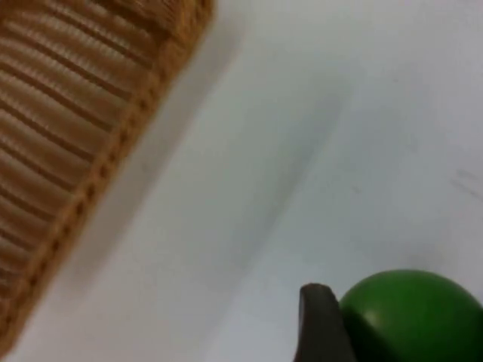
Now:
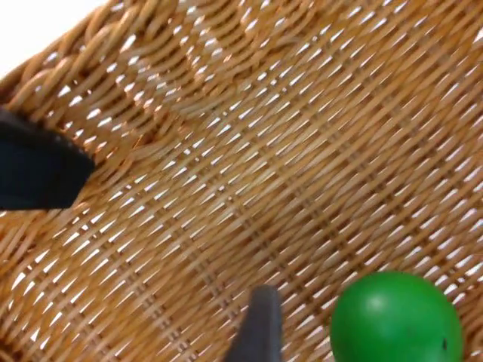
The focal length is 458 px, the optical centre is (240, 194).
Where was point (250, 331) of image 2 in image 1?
on the gripper
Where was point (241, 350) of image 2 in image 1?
on the gripper
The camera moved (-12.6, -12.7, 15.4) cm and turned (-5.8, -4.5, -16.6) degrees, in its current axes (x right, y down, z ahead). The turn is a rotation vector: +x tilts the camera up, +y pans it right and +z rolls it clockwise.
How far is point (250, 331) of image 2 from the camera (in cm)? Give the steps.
Same point in image 1: it moves with the camera, so can't triangulate
Depth by eye ≈ 9.2 cm
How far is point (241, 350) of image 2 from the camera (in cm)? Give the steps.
Same point in image 1: it moves with the camera, so can't triangulate
Depth by eye ≈ 8.6 cm
